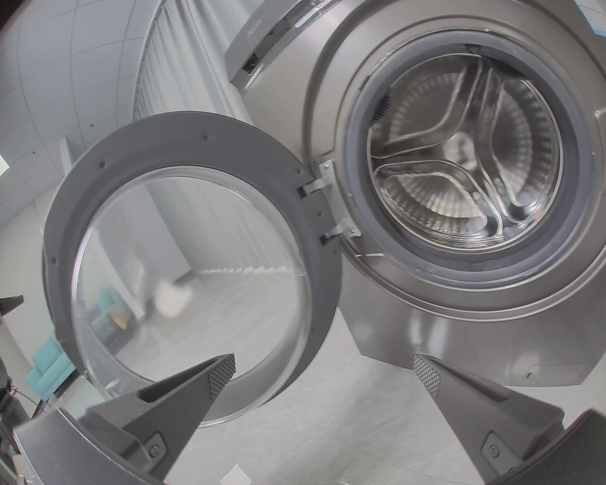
The open door at x=187, y=271 — depth?

3105 millimetres

quick check: the surface at x=383, y=394 or the surface at x=357, y=93 closer to cam?

The surface at x=357, y=93

how far apart the surface at x=383, y=394 and the open door at x=187, y=271

3526 millimetres

For the log: distance between the surface at x=214, y=255 and the surface at x=344, y=134?

2247 millimetres

Which is farther out, the surface at x=367, y=201 or the surface at x=214, y=255?

The surface at x=214, y=255

